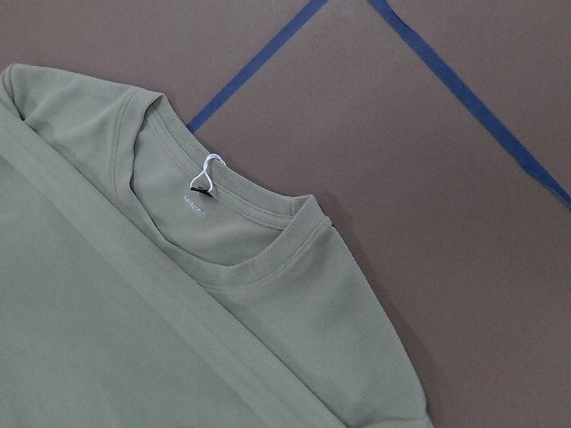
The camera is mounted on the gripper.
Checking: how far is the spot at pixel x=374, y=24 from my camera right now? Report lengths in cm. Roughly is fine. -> Approximately 30 centimeters
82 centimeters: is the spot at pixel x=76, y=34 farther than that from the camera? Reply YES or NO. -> NO
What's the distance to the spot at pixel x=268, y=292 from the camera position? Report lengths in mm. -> Approximately 322 millimeters
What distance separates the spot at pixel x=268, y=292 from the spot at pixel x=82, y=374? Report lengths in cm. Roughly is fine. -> Approximately 20 centimeters
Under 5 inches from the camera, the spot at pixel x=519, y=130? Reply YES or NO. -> NO
